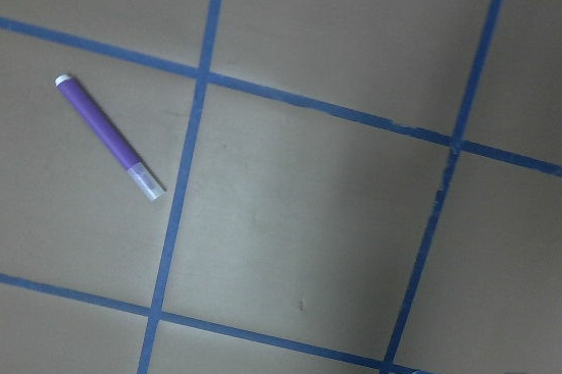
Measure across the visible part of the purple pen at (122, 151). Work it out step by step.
Physical size ≈ 13.5 cm
Opposite edges: (60, 75), (159, 196)
Apparent size = √((159 − 60)² + (196 − 75)²) = 156 px
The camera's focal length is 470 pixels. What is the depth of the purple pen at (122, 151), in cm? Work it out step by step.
Distance from the camera = focal length × physical size / apparent size = 470 × 13.5 / 156 = 40.7 cm
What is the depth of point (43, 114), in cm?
42.8
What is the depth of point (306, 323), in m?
0.480
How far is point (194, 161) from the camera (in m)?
0.441
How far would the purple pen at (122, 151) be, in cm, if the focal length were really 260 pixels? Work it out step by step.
Distance from the camera = focal length × physical size / apparent size = 260 × 13.5 / 156 = 22.5 cm
